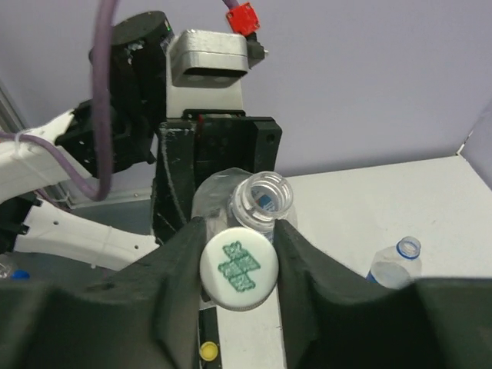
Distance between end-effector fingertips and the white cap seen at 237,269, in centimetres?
approx. 3.2 centimetres
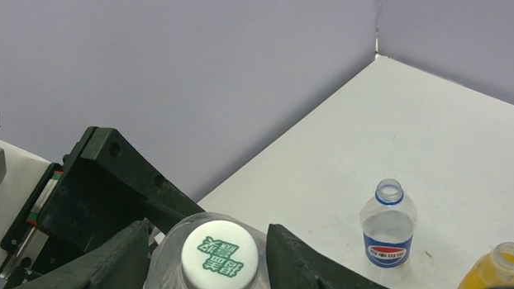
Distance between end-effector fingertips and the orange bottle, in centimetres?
approx. 36.1 centimetres
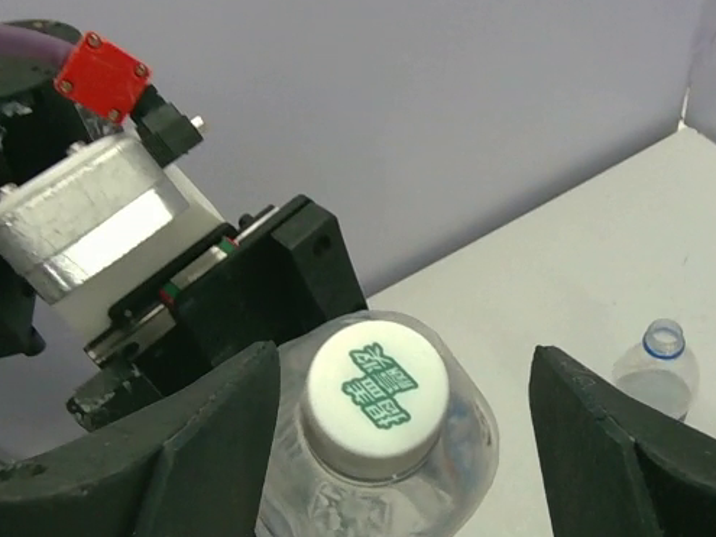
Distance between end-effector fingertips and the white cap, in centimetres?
approx. 1.6 centimetres
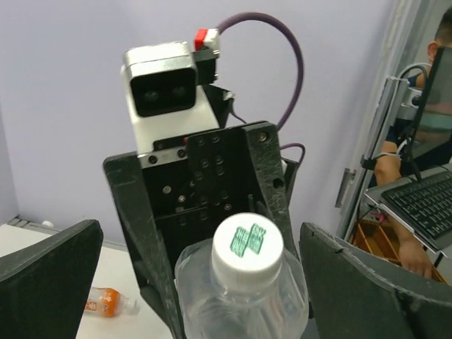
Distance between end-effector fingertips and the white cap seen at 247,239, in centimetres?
approx. 2.3 centimetres
